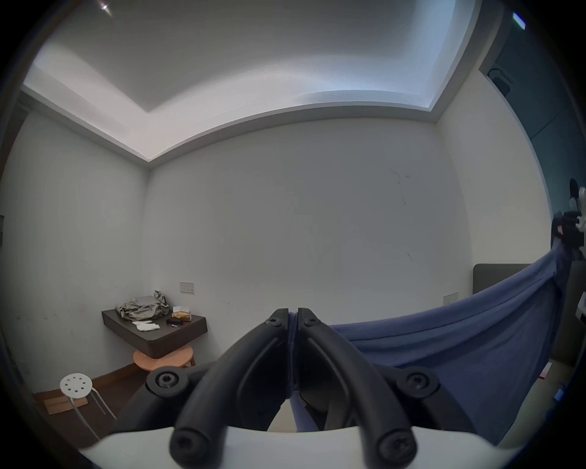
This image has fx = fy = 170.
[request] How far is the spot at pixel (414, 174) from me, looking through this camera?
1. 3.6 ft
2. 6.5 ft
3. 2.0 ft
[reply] 1
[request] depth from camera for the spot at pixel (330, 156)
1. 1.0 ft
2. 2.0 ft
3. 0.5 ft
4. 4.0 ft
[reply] 4
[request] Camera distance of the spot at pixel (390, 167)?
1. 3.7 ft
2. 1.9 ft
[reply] 1
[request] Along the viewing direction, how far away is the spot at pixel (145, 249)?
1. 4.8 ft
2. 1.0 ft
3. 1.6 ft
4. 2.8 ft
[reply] 1
